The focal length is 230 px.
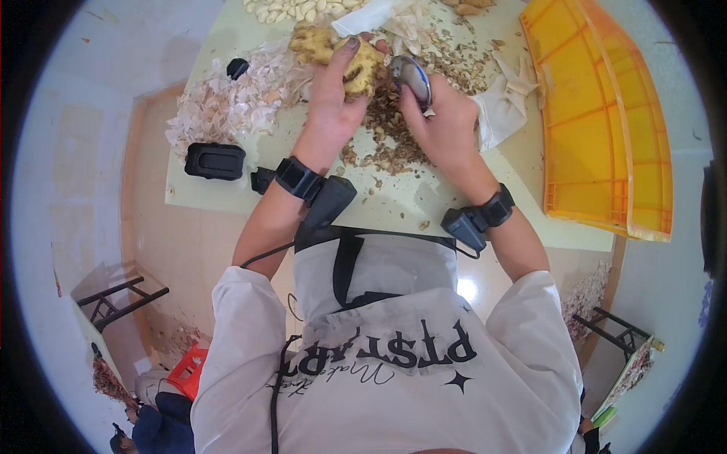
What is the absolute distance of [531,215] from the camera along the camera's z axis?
0.31 m

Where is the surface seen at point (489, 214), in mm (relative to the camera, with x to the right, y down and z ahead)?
(156, -5, 263)

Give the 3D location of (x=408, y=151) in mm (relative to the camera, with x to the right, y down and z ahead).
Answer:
(59, -92, 307)

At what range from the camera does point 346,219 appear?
0.32 meters

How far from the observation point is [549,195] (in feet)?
0.99

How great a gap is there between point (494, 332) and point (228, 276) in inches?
14.59

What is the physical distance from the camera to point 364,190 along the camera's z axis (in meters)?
0.31

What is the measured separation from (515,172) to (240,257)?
42.5 centimetres

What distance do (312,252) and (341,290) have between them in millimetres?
118

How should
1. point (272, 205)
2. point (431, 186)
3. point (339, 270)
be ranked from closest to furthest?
point (272, 205) < point (431, 186) < point (339, 270)

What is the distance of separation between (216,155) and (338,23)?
0.889 ft

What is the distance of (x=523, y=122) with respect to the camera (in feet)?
0.93

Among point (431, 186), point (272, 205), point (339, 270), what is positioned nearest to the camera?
point (272, 205)

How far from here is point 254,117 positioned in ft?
0.96

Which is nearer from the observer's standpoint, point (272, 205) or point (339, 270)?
point (272, 205)

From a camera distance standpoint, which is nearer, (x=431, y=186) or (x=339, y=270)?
(x=431, y=186)

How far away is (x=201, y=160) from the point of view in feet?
0.98

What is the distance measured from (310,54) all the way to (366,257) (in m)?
0.36

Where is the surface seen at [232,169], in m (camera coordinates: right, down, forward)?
(-0.198, -0.074, 0.299)

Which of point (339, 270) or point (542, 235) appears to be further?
point (339, 270)

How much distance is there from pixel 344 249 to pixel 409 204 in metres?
0.19

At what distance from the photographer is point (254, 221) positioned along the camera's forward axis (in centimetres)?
27.3

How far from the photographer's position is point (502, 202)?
0.808 ft
